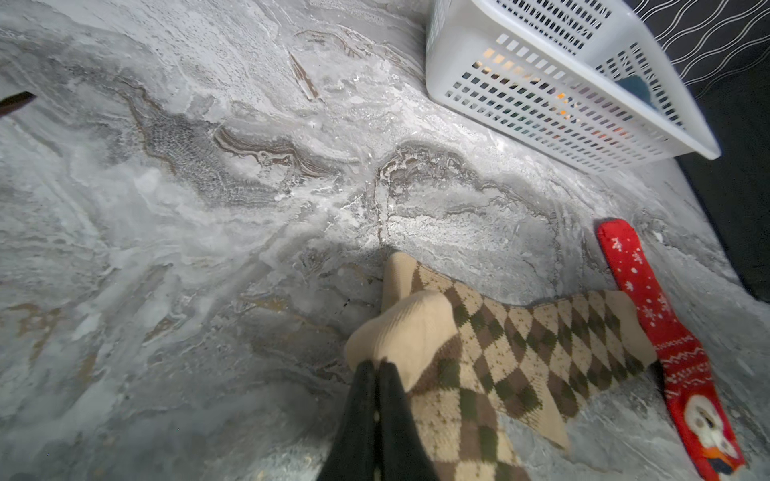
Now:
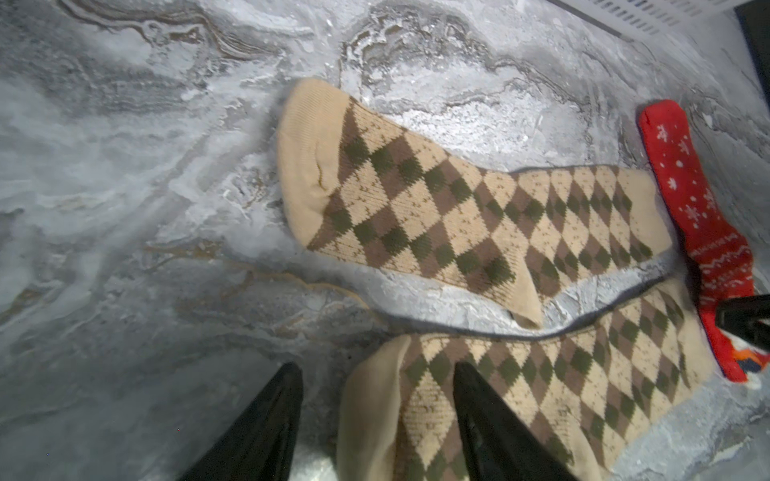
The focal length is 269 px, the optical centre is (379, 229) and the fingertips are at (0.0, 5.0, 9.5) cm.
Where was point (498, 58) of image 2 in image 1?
[484, 182]
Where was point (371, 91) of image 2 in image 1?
[395, 201]
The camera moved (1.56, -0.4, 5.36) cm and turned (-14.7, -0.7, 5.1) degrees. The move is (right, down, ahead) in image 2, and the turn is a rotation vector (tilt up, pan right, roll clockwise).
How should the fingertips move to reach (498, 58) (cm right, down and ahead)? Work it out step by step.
In image 1: (484, 182)
Lens distortion: small, but non-square pixels can throw off triangulation
Depth by eye ≈ 20.2 cm
Right of the camera ≈ 8.9 cm
Down from the camera ≈ -12.0 cm
Offset = (right, down, depth) - fingertips = (8.9, -12.0, 20.2) - (0.0, 5.0, 9.5) = (8.9, -17.0, 10.7) cm
Between the fingers? no
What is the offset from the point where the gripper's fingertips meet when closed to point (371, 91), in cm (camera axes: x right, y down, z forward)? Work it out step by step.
In image 1: (395, 201)
Lens distortion: small, but non-square pixels can throw off triangulation
Depth by eye ≈ 15.7 cm
Right of the camera ≈ -0.5 cm
Down from the camera ≈ -7.5 cm
Offset = (right, down, depth) - fingertips = (-0.5, -7.5, 15.7) - (0.0, 5.0, 9.5) = (-0.5, -12.5, 6.2) cm
Between the fingers? no
